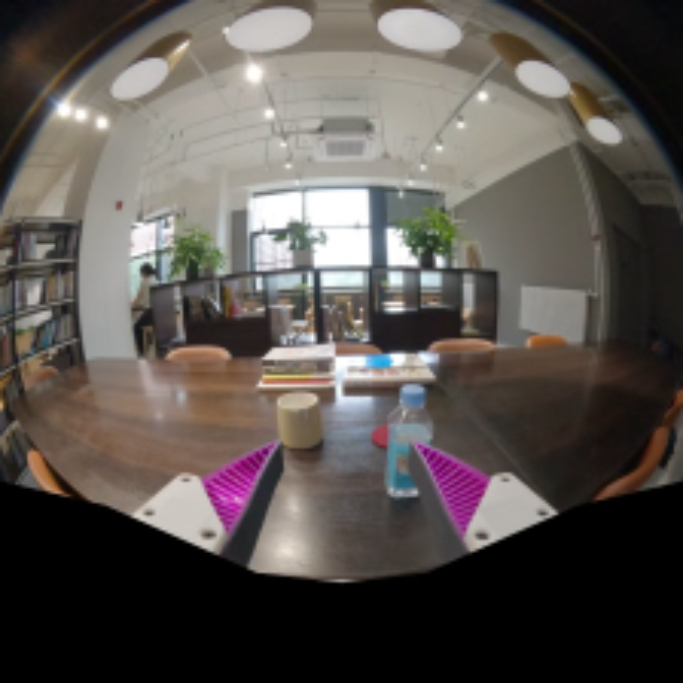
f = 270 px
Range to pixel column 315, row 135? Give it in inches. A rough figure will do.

Approximately 113 inches.

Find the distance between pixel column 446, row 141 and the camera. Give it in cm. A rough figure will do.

Approximately 392 centimeters.

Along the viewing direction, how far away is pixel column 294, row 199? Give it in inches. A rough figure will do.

Approximately 241 inches.

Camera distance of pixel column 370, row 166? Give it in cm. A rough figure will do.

Approximately 544 centimeters.

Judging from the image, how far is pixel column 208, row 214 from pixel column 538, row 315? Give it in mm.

Approximately 7017 millimeters.

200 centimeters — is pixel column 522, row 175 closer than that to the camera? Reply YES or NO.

NO.

